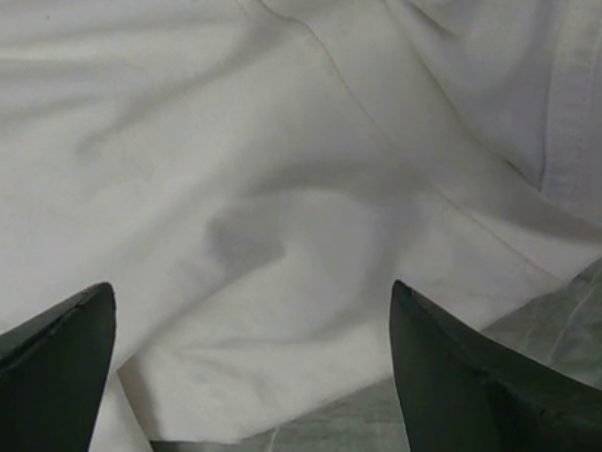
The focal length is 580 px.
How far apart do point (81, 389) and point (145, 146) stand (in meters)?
0.10

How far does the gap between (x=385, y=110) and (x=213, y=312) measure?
108 mm

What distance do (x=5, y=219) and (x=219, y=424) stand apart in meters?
0.13

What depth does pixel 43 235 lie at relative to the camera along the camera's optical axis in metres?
0.23

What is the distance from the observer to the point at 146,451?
27.0 cm

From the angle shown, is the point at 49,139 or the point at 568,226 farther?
the point at 49,139

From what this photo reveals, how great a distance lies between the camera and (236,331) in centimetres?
23.3

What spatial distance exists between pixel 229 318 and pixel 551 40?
0.15 meters

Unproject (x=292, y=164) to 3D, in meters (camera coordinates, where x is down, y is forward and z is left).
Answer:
(-0.020, 0.190, 0.003)

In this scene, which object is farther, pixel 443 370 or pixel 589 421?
pixel 443 370

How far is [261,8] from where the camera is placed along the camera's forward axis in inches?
6.57

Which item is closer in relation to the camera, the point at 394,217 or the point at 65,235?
the point at 394,217

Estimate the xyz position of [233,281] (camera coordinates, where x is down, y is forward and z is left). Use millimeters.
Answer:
(21, 221, 26)

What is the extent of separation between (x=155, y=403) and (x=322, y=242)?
126 mm

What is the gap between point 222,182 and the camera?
7.86 inches

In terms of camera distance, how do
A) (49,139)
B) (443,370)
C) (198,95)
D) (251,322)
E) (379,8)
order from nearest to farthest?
(443,370), (379,8), (198,95), (49,139), (251,322)

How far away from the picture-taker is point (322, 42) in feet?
0.55

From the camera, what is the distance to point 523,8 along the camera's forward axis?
152 mm

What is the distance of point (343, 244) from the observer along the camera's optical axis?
7.91 inches

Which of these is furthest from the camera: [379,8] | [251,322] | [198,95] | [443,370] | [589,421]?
[251,322]

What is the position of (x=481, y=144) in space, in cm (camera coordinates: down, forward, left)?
(-2.4, 17.3, -5.3)

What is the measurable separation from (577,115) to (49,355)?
0.478ft

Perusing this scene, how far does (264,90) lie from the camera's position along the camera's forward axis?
179 millimetres
